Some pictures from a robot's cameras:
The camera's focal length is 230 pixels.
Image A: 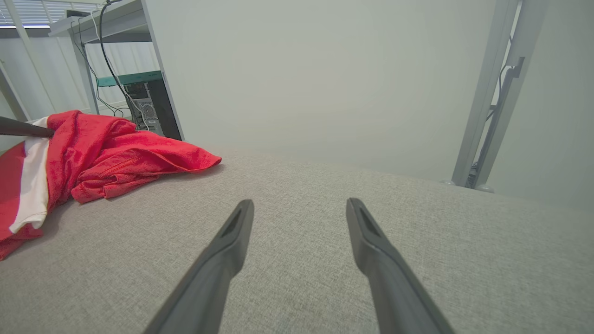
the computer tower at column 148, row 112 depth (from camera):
141.8 cm.
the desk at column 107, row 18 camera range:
88.2 cm.
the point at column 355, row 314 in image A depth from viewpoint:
13.1 cm.
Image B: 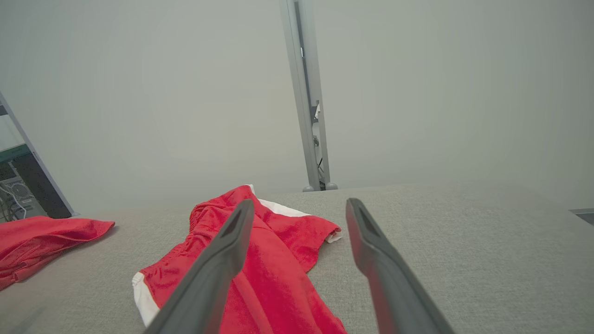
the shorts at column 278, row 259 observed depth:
23.3 cm.
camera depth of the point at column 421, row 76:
58.2 cm.
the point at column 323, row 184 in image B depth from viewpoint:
75.3 cm.
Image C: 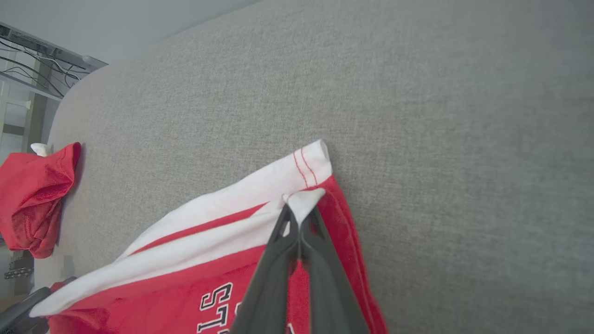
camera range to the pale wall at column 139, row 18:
52.8 cm.
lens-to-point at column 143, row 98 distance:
26.2 cm.
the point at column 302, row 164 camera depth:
14.7 cm.
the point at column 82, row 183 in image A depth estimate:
26.9 cm.
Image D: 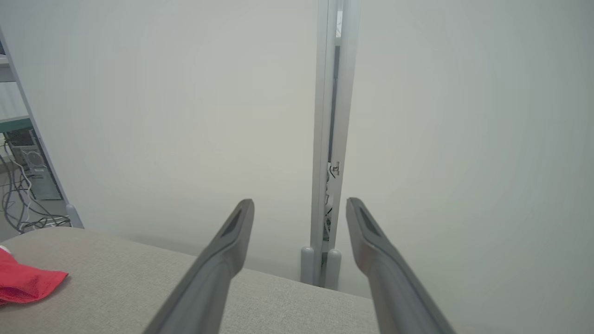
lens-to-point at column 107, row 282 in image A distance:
16.4 cm.
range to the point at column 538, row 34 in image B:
50.7 cm.
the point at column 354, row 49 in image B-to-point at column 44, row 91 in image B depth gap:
12.0 cm.
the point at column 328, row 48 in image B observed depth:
59.1 cm.
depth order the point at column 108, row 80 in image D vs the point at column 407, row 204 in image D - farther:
The point at column 108, row 80 in image D.
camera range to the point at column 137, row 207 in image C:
21.4 cm.
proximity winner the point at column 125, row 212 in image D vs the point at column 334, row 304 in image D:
The point at column 334, row 304 in image D.
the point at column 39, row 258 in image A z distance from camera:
19.4 cm.
